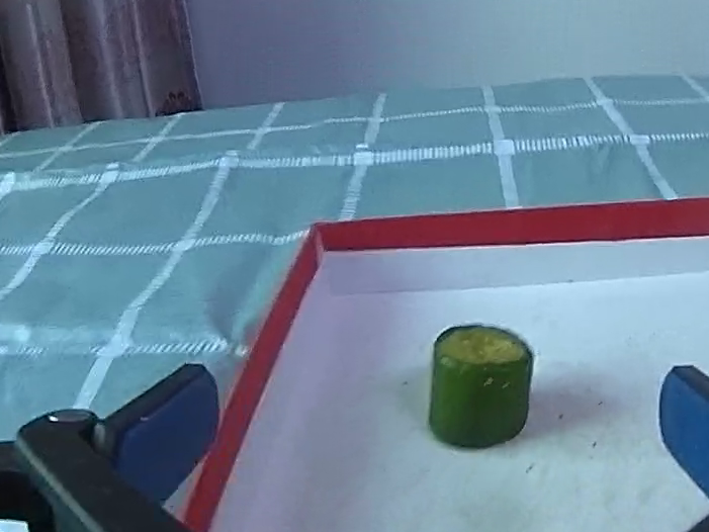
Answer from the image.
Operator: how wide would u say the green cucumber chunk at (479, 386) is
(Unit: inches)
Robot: Approx. 1.2 inches
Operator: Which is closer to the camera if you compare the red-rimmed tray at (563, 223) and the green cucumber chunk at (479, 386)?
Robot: The green cucumber chunk
